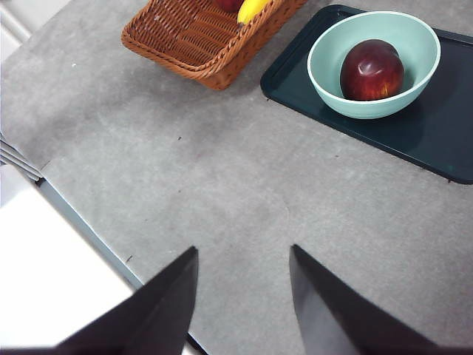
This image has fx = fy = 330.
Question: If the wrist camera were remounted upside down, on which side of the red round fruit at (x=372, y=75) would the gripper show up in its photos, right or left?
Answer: right

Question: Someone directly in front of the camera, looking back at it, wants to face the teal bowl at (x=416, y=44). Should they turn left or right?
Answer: left

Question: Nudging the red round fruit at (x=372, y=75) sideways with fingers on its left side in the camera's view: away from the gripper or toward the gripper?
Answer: away from the gripper

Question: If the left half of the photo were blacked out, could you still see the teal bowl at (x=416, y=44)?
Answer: yes

